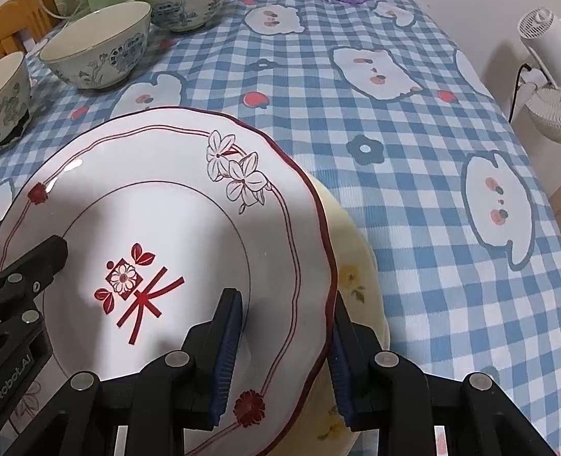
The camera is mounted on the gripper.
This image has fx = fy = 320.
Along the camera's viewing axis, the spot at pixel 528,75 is 423 mm out.
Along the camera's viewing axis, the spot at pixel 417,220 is 196 mm out.
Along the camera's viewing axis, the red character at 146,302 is 133 mm out.
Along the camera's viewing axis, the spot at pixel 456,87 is 278 mm out.
